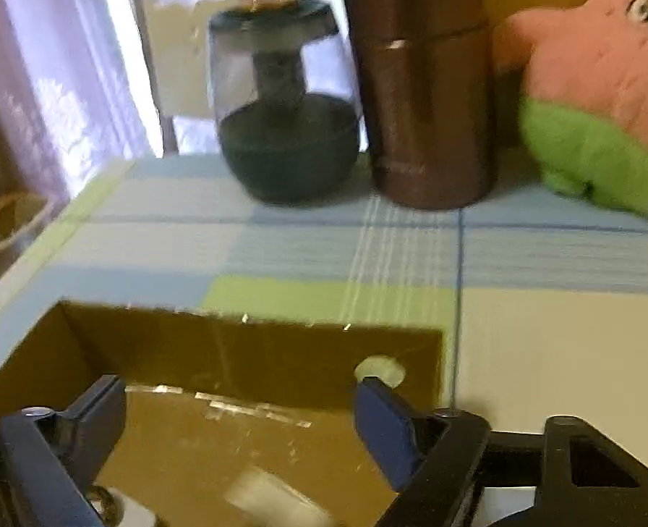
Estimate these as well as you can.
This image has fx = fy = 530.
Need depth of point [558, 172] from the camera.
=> 0.398 m
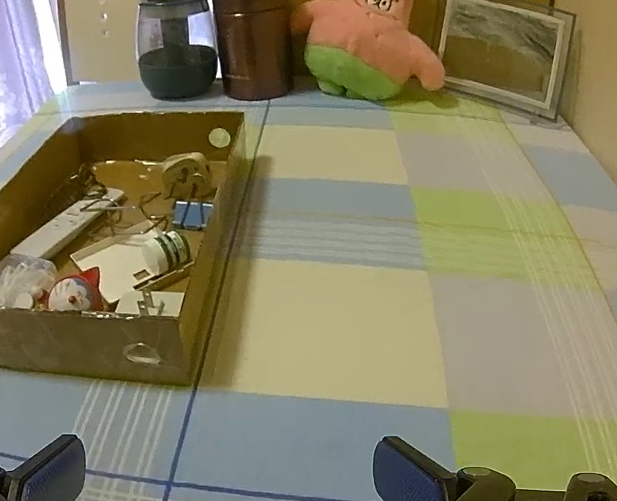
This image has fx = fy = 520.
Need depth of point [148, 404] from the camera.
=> 0.325 m
